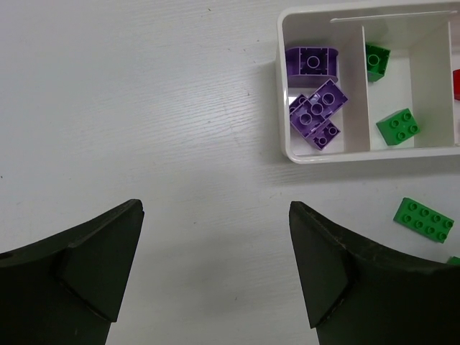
Am I right that the green lego at (412, 215) is wider than 1cm? Yes or no?
yes
How long is it, the green lego at (412, 215), in cm?
6.5
